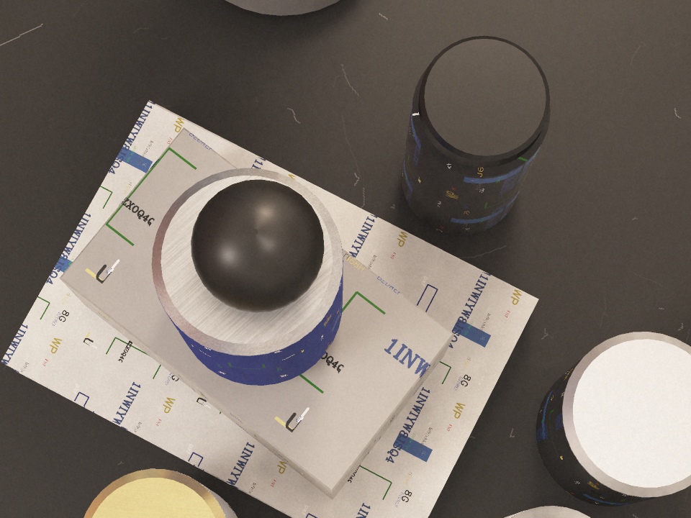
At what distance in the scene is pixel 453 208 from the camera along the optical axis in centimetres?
79.5

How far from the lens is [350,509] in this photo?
800 millimetres

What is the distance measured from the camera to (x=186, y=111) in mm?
871

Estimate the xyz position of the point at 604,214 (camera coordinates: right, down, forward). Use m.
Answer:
(0.135, -0.023, 0.861)

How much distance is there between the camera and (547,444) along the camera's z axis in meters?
0.797

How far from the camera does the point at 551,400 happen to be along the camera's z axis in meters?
0.790

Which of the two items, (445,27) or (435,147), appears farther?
(445,27)

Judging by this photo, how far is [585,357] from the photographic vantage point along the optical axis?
2.425 feet

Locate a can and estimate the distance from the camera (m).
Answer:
(620,421), 0.731 m

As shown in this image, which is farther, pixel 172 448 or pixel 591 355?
pixel 172 448

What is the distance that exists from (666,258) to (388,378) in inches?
7.80

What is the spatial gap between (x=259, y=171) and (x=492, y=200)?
172 millimetres

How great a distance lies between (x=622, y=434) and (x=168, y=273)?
0.225 meters

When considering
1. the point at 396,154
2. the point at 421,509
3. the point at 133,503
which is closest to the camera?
the point at 133,503

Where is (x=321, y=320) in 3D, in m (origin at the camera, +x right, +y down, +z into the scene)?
(-0.009, 0.024, 0.634)

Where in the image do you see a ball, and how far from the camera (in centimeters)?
[258, 245], 58.5 centimeters

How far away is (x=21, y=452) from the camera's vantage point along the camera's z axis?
83.7cm

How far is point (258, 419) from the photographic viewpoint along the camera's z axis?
0.732 metres

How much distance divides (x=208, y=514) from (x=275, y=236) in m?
0.175
